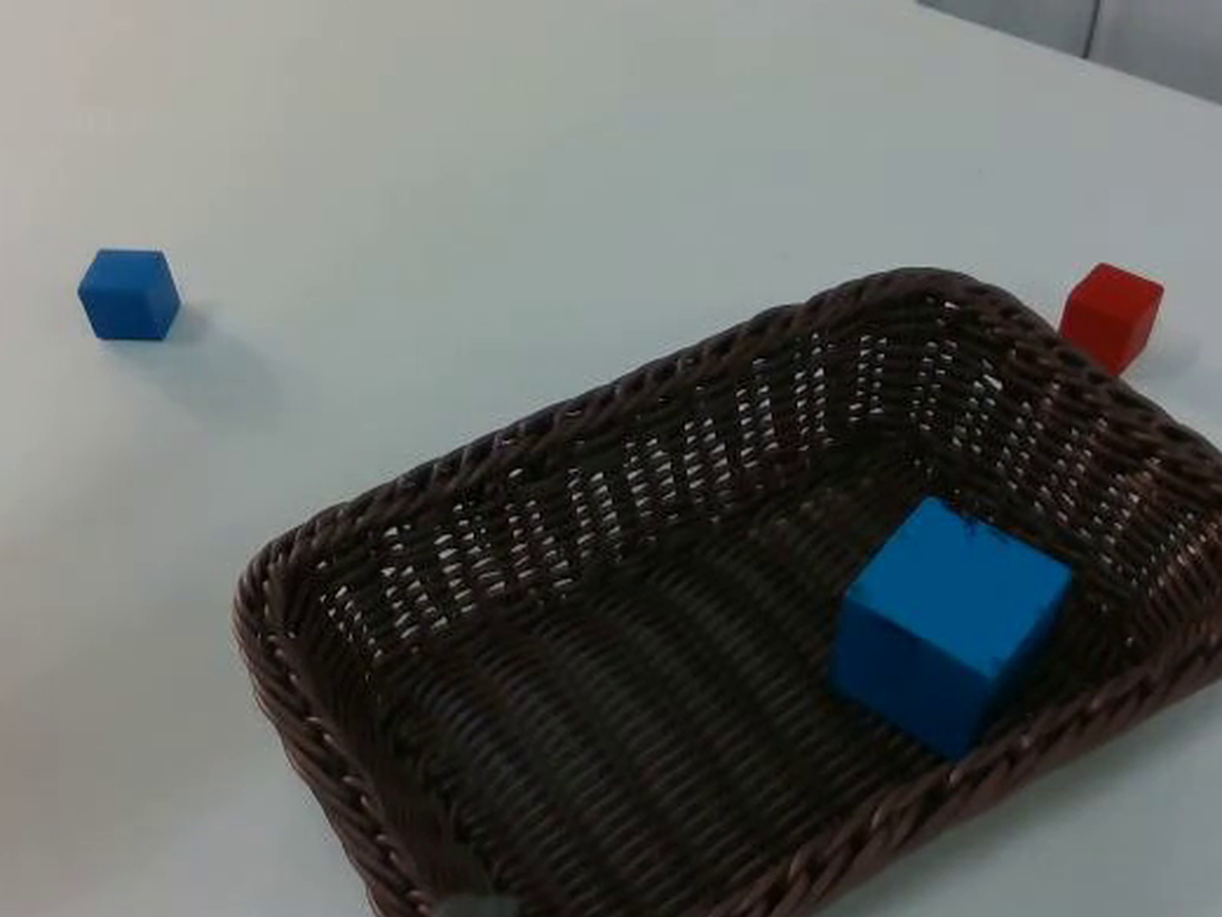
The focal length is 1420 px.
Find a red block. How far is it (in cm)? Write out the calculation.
Location: (1110, 313)
Edge pixels: (1065, 302), (1151, 334)
Size in the image = sqrt((1151 - 1065)^2 + (334 - 302)^2) = 92 px
Physical size ≈ 3.7 cm
Depth = focal length * physical size / size in the image = 1420 * 3.7 / 92 = 57.1 cm
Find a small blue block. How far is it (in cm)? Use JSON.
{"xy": [127, 294], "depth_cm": 61.0}
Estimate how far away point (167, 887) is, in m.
0.45
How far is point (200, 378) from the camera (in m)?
0.61
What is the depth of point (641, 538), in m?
0.51
